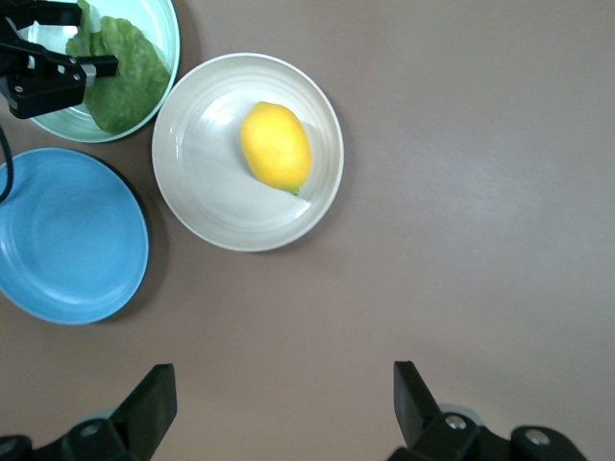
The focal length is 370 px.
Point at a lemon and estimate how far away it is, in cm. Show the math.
Position in the image: (276, 145)
Opposite edges: (239, 127), (311, 163)
Span in pixels = sqrt((311 - 239)**2 + (163 - 127)**2) = 80 px
Real span ~ 7.6 cm
Depth = focal length * real span / span in pixels = 370 * 7.6 / 80 = 35.1 cm
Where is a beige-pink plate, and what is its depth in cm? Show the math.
Position in the image: (211, 202)
Opposite edges: (247, 53), (247, 252)
Span in pixels = 252 - 53 = 199 px
Real span ~ 20.1 cm
Depth = focal length * real span / span in pixels = 370 * 20.1 / 199 = 37.4 cm
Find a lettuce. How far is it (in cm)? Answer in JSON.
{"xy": [125, 72], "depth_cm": 38.3}
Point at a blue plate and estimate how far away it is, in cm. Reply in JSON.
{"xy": [67, 240], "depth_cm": 43.0}
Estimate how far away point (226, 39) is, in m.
0.388
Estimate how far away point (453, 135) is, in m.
0.386
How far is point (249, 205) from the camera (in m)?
0.407
